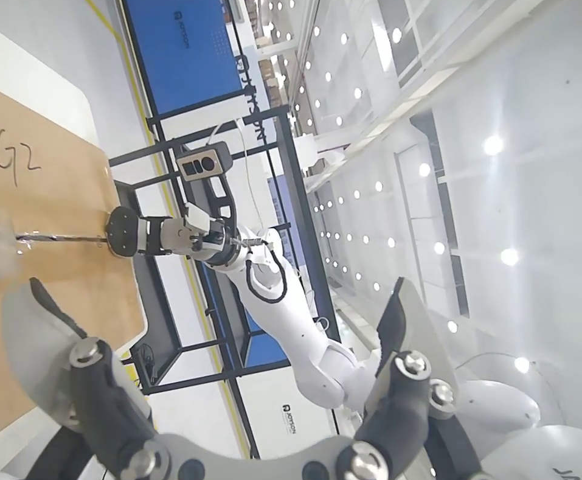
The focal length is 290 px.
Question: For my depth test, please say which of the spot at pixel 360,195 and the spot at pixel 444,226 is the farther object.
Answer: The spot at pixel 360,195.

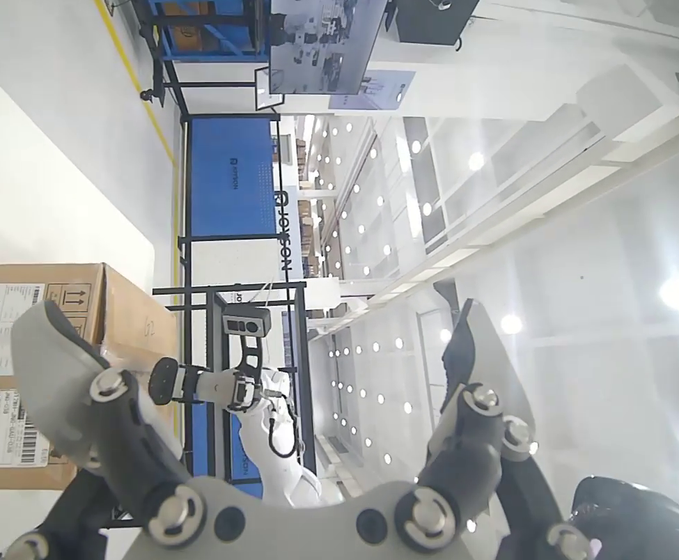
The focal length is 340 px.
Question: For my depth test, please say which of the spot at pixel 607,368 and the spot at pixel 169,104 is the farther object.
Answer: The spot at pixel 607,368.

